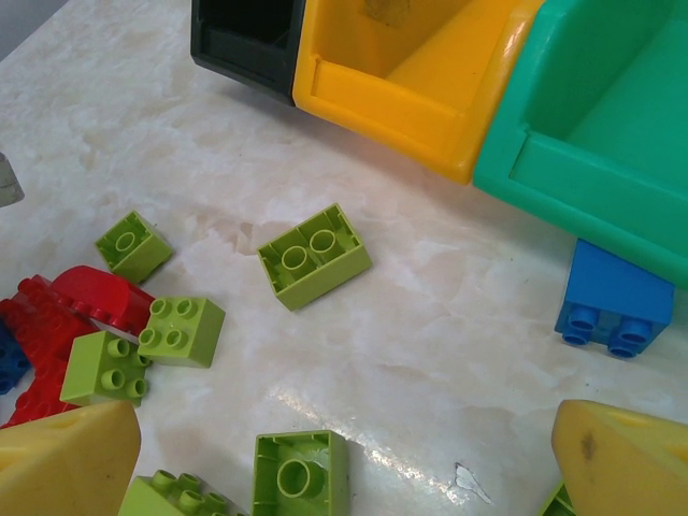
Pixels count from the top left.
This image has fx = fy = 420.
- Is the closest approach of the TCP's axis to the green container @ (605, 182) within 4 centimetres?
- No.
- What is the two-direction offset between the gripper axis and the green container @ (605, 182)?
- 8.8 centimetres right, 3.5 centimetres up.
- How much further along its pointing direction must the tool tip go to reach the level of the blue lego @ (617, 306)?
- About 5.3 centimetres.
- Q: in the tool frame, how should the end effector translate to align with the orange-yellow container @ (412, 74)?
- 4.4 centimetres right, 6.3 centimetres up.
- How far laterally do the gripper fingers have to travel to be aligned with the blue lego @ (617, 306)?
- 9.3 centimetres right.
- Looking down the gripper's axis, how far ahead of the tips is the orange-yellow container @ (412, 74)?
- About 22.9 centimetres.
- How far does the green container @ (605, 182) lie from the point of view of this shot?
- About 14.2 centimetres.
